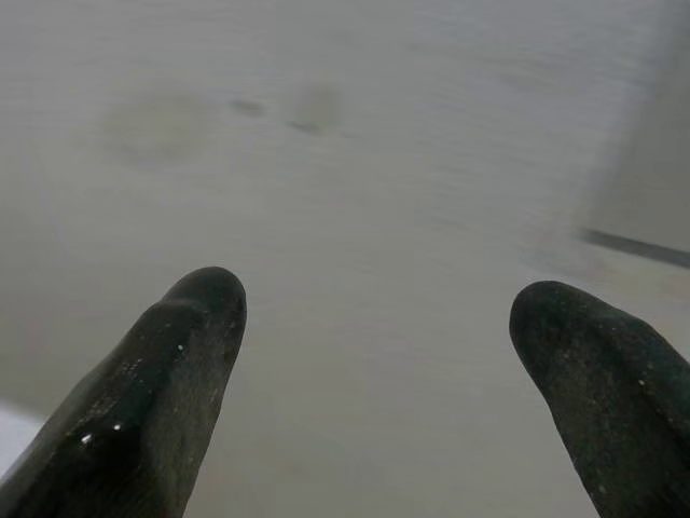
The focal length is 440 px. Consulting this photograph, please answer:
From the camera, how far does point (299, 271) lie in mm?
266

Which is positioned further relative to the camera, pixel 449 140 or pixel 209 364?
pixel 449 140

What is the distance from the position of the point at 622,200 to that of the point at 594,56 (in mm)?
64

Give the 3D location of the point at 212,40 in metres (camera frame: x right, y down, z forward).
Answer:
(-0.072, -0.115, 0.232)

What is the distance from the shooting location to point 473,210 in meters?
0.224

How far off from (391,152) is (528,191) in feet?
0.229

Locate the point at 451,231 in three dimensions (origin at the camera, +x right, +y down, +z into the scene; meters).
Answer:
(0.054, -0.014, 0.231)

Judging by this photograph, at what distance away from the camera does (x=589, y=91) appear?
18.9 cm

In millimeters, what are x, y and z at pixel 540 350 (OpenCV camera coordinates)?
(40, 19, 91)

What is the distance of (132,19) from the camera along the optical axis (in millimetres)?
240

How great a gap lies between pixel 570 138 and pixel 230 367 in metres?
0.181

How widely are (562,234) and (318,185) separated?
0.420ft

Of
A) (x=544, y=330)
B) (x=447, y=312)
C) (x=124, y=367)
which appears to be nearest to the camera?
(x=124, y=367)

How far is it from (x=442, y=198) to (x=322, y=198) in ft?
0.215

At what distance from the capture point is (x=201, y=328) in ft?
0.240

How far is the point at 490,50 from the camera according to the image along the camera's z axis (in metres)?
0.196

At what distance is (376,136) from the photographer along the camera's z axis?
0.736 feet

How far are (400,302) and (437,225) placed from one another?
5.1 cm

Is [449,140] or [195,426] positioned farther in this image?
[449,140]

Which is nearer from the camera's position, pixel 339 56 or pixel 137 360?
pixel 137 360

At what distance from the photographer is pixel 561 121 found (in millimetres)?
197

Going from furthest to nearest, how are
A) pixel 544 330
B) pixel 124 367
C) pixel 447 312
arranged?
pixel 447 312 → pixel 544 330 → pixel 124 367

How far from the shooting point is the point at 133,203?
0.933 ft
